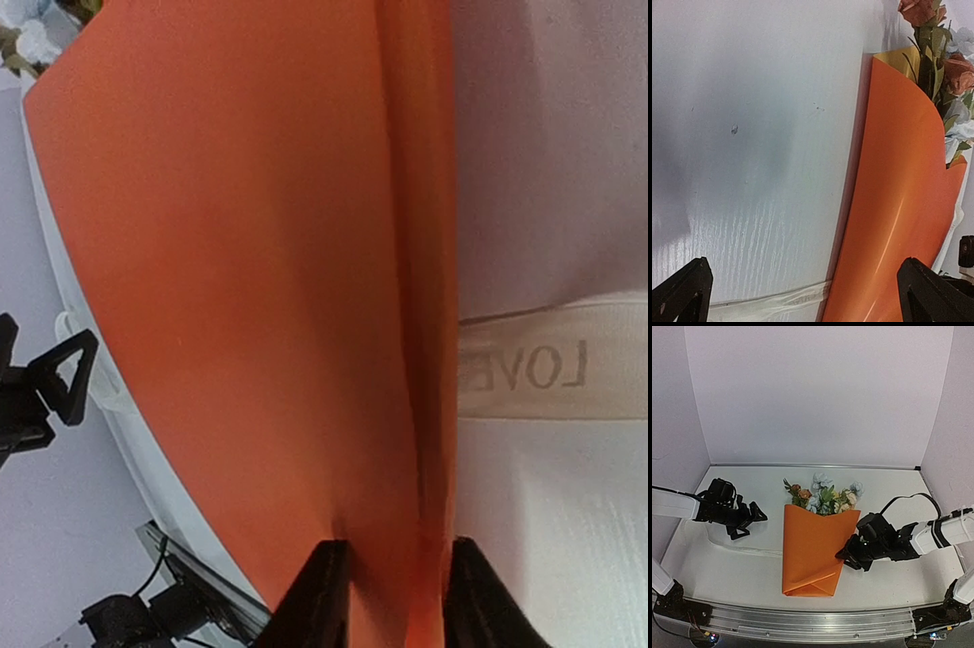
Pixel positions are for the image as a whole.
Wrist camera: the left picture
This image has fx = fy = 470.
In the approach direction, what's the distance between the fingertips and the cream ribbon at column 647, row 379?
0.9 centimeters
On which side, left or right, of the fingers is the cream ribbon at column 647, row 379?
Right
